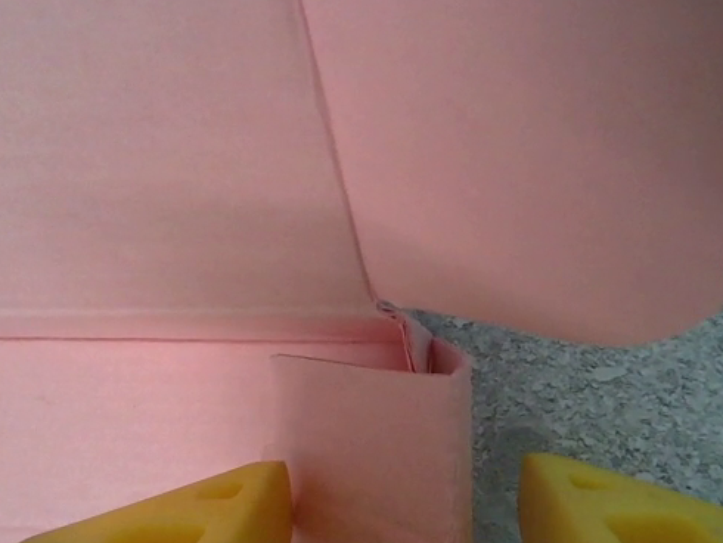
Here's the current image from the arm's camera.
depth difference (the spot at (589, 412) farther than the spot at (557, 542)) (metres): 0.035
